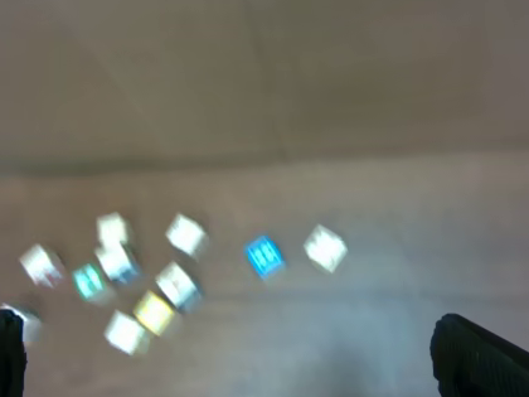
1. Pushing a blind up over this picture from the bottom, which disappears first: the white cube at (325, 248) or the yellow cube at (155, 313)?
The yellow cube.
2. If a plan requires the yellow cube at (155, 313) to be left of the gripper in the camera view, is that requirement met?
Yes.
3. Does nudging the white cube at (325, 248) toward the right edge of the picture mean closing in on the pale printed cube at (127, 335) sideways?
No.
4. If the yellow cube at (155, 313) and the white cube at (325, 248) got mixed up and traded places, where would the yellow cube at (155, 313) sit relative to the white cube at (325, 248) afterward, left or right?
Right.
